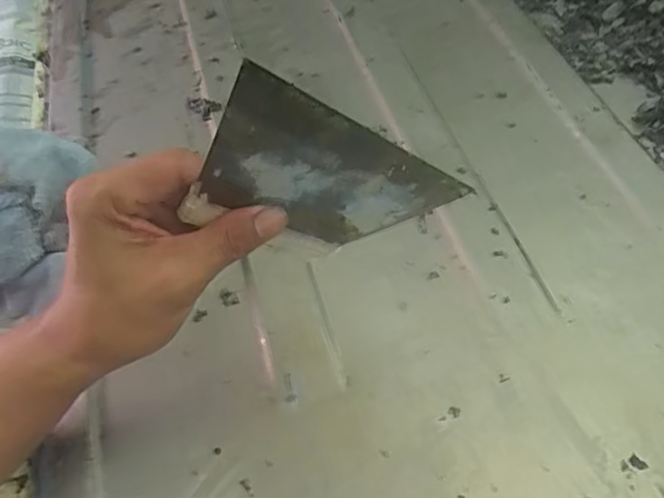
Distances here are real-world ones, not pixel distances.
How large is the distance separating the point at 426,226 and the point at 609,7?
363 mm

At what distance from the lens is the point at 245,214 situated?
27.4 cm

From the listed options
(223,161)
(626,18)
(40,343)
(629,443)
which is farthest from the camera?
(626,18)

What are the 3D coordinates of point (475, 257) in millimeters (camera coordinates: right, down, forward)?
(106, 6, 405)

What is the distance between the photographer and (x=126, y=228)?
0.26 m

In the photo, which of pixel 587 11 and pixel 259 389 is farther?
pixel 587 11

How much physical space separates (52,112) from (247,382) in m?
0.36

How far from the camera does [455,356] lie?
1.188ft

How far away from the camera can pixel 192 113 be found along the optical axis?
1.710 ft

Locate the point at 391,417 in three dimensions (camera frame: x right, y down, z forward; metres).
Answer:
(0.037, 0.105, 0.342)

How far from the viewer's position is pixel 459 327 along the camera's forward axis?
0.37 meters

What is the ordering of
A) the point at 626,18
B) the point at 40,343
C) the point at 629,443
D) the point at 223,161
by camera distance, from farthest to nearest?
the point at 626,18 → the point at 629,443 → the point at 40,343 → the point at 223,161

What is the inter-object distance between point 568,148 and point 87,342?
40.7cm

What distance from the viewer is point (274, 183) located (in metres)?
0.26

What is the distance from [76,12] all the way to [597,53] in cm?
56.8

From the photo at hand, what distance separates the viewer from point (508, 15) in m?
0.60

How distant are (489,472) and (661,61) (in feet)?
1.43

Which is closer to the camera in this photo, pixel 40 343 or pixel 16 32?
pixel 40 343

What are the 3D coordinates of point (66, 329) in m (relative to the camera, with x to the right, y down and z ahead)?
(-0.129, 0.039, 0.268)

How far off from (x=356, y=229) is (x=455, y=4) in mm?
410

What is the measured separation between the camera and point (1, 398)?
10.80 inches

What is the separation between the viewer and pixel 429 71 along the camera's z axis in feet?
1.68

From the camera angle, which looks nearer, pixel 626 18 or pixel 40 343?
pixel 40 343
